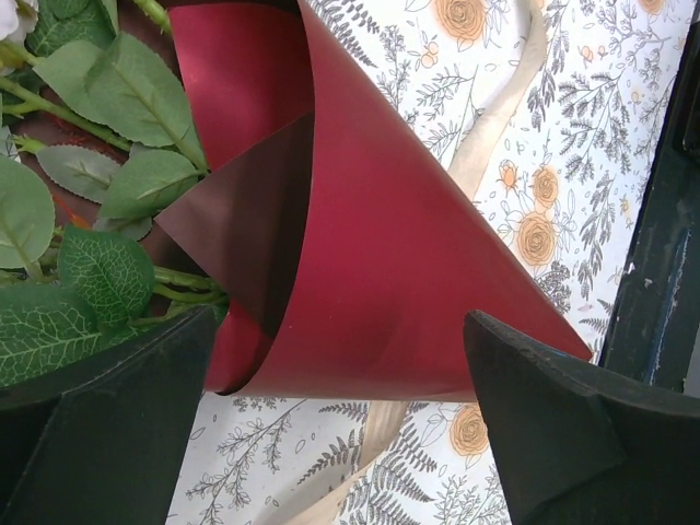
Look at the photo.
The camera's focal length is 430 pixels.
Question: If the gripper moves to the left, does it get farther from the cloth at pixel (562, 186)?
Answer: Yes.

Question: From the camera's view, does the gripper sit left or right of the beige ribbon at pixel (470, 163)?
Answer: Left.

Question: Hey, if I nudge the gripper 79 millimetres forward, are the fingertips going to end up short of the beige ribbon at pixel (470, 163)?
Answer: Yes.

